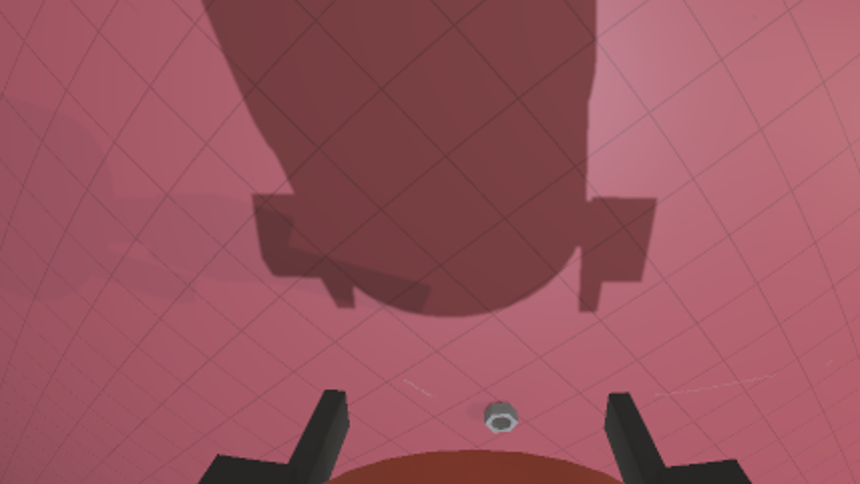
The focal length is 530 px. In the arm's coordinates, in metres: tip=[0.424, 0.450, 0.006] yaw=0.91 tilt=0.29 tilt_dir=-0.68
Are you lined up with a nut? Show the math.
Nut: pixel (501, 422)
Going straight down, the gripper lands at: (478, 311)
Error right in the picture: about 0.008 m
Error up in the picture: about -0.047 m
Picture right, in the arm's axes = (cos(yaw), sin(yaw)) = (cos(0.91), sin(0.91)) = (0.614, 0.790)
Picture up, in the arm's axes = (-sin(yaw), cos(yaw)) = (-0.790, 0.614)
Move = error right * picture right + error up * picture up = 0.008 * (0.614, 0.790) + (-0.047) * (-0.790, 0.614) = (0.042, -0.023) m
Target = tip + move = (0.424, 0.450) + (0.042, -0.023) = (0.466, 0.427) m
Distance to move = sqrt(0.042^2 + (-0.023)^2) = 0.048 m
Lined up (within 0.02 m)? 0.048 >= 0.02, so no
